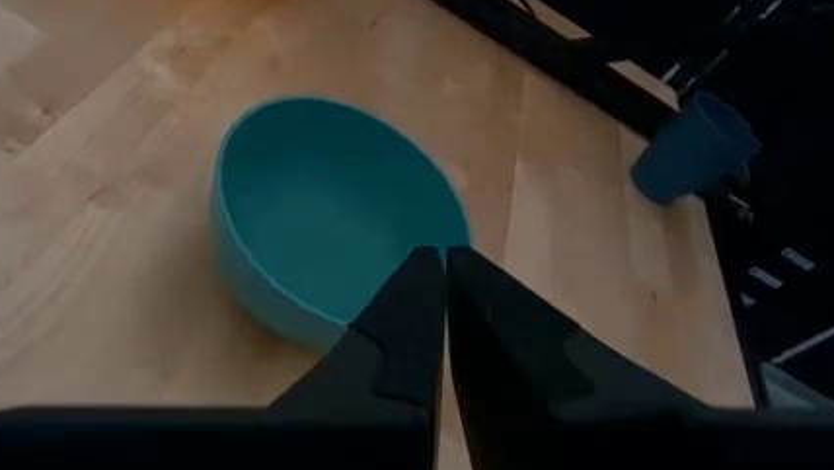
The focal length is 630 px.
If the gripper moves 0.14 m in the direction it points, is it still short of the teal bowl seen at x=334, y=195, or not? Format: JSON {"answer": true}
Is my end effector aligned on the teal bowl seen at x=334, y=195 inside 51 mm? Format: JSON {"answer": false}
